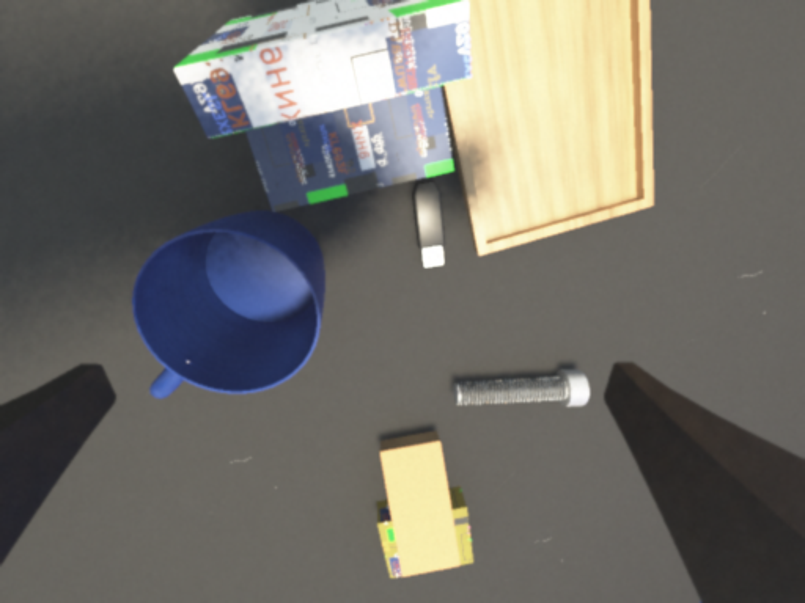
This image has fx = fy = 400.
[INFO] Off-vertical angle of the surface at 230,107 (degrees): 70
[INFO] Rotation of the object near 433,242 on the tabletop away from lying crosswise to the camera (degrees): 82
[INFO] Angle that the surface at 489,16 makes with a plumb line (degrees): 90
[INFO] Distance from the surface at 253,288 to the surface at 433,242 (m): 0.109
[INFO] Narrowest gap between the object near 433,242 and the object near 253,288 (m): 0.056
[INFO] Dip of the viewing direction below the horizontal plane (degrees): 68
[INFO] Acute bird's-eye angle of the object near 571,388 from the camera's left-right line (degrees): 0
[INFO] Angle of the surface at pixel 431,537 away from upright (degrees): 71
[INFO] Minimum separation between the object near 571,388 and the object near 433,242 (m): 0.083
